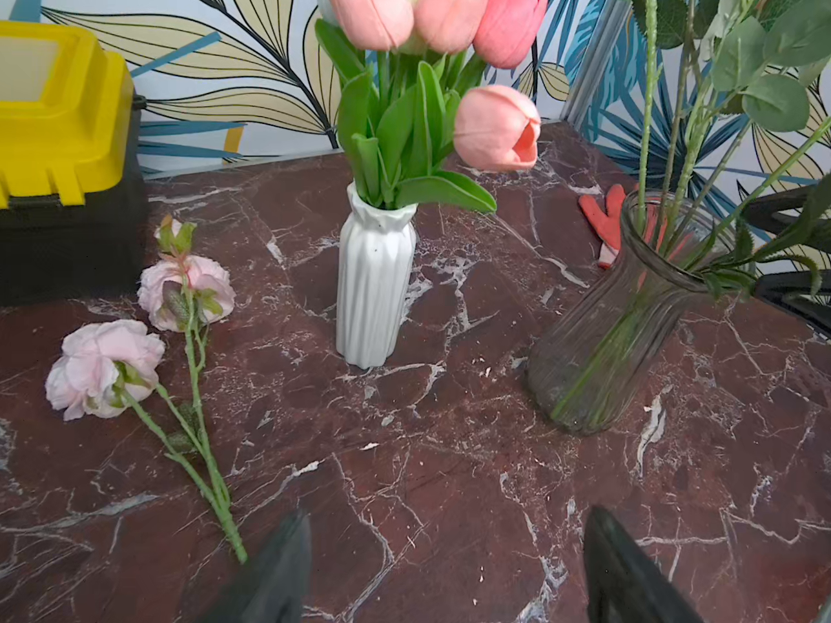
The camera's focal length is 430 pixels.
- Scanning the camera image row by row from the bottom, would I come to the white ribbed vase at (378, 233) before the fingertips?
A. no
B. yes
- A
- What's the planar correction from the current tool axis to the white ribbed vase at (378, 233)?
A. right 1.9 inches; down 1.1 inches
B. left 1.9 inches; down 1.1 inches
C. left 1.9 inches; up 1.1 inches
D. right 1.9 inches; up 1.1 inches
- B
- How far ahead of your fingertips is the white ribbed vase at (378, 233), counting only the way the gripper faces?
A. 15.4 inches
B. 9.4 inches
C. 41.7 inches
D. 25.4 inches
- B
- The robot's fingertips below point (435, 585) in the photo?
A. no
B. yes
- A
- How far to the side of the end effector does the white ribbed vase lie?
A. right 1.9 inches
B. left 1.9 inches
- B
